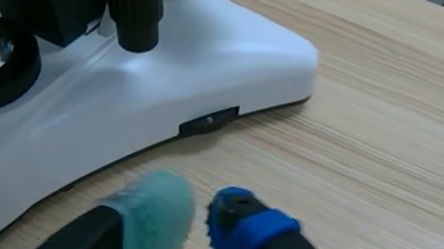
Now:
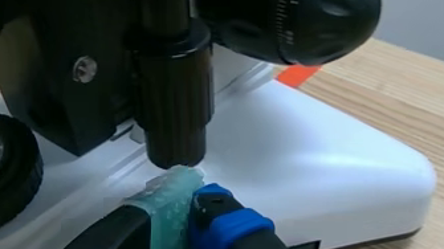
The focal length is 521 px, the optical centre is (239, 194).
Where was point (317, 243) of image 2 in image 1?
[237, 108]
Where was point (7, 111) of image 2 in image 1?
out of view
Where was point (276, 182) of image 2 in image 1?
[205, 63]
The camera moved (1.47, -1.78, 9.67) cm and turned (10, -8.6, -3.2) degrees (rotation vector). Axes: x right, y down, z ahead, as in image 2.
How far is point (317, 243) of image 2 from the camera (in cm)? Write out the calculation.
In image 1: (237, 108)
Lens distortion: small
Corrected for the turn = (237, 108) rotated by (-10, 8.6, 3.2) degrees = (318, 202)
Shift in y = 202 - 243 = -41 px
Pixels from centre = 202 - 194 = 8 px
Depth = (focal length × move down - pixels from centre × move ahead) / shift = (521 × (-1.78) - 8 × 9.67) / (-41) = (-927.38 - 77.36) / (-41) = -1004.74 / (-41) = 24.5 cm
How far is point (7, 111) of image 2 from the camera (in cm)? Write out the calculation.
In image 1: out of view, so can't triangulate
Depth ≈ 22.9 cm
